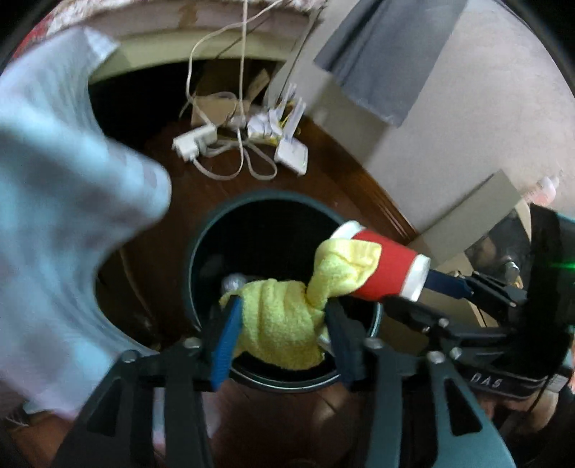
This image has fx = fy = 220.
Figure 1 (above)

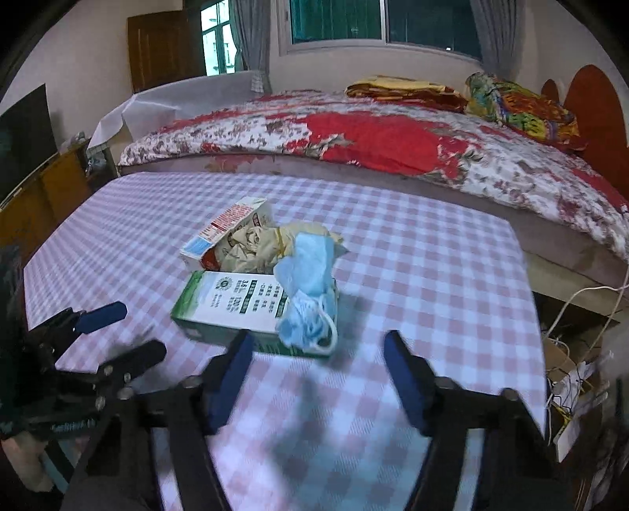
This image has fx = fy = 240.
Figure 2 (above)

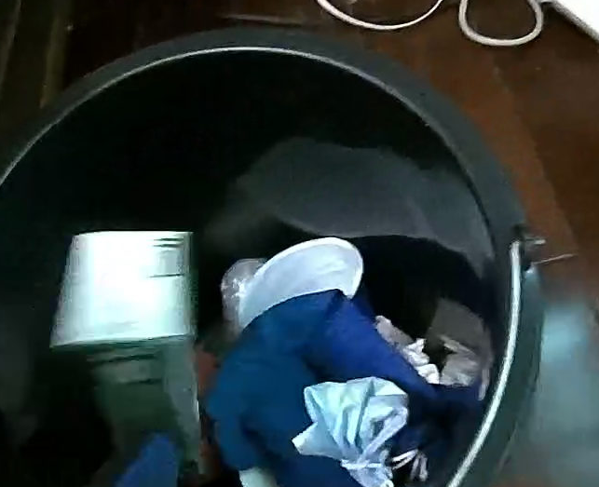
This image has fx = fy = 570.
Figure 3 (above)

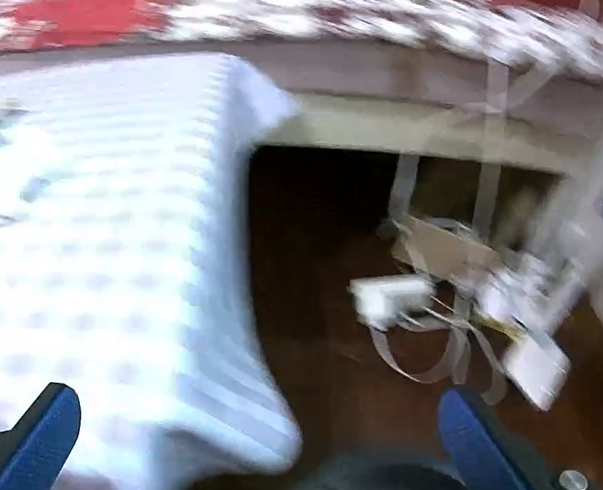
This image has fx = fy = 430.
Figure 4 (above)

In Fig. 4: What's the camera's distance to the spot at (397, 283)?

approx. 77.9 cm

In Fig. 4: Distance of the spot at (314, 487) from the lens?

approx. 33.4 cm

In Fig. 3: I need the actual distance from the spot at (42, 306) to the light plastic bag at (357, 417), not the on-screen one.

approx. 17.3 cm

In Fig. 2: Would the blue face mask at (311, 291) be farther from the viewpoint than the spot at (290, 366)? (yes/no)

no

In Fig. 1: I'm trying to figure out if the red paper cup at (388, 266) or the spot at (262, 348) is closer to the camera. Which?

the spot at (262, 348)

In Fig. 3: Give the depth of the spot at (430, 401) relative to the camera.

approx. 31.1 cm

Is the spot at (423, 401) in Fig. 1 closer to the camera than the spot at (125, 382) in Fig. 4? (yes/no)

yes

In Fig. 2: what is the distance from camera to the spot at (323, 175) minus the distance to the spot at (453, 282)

approx. 20.0 cm

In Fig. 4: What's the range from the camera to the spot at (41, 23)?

approx. 52.6 cm

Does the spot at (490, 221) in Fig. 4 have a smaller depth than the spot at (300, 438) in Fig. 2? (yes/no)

no

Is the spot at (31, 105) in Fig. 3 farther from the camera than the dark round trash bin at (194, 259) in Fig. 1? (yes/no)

yes

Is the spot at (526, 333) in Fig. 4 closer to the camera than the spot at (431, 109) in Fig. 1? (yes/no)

no

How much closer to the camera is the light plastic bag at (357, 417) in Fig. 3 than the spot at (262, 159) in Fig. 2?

16.9 cm

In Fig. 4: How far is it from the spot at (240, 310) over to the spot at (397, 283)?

approx. 49.8 cm

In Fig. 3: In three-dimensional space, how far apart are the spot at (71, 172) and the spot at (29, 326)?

approx. 7.8 cm

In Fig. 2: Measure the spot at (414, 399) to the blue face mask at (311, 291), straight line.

approx. 8.3 cm

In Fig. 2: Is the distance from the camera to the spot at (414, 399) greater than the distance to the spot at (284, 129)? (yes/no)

no

